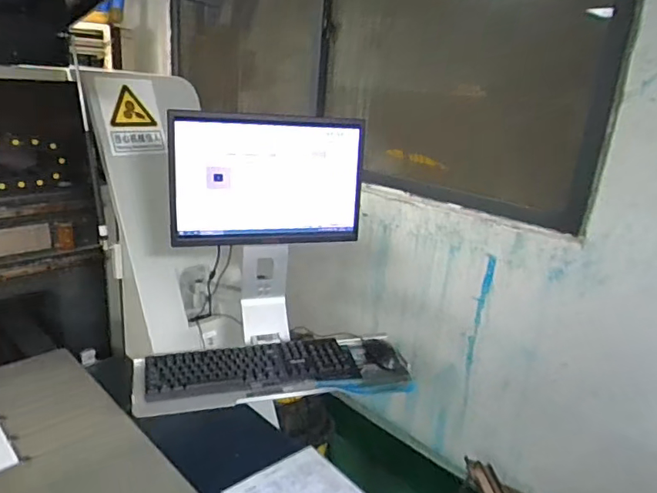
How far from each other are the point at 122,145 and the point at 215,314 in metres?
0.497

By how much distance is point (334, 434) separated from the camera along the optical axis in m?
2.239

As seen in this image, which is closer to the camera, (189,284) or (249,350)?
(249,350)

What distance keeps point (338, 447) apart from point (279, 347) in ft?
4.201

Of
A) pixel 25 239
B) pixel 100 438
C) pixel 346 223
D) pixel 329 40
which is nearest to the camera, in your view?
pixel 100 438

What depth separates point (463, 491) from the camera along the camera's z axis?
1.757 meters

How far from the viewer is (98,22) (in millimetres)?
2523

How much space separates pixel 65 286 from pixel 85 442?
25.64 inches

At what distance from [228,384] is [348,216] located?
0.471 meters

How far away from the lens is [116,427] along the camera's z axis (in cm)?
104.6

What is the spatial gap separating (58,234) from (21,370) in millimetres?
422

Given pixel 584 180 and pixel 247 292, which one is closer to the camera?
pixel 247 292

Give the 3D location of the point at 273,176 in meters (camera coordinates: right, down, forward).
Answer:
(-0.125, -0.159, 1.137)

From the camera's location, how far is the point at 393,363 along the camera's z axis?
3.740ft

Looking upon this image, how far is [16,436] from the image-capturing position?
100.8cm

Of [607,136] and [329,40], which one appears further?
[329,40]

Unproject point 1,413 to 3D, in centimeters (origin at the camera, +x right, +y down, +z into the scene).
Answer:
(-69.9, 35.6, 107.5)

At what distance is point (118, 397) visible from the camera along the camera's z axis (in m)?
1.163

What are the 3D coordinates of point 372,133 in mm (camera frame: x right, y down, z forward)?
(191, -492, 2194)

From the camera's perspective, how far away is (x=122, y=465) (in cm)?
95.0

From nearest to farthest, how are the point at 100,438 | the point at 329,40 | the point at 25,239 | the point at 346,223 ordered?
the point at 100,438
the point at 346,223
the point at 25,239
the point at 329,40

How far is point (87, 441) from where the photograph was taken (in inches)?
39.46

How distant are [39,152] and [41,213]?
0.171 metres
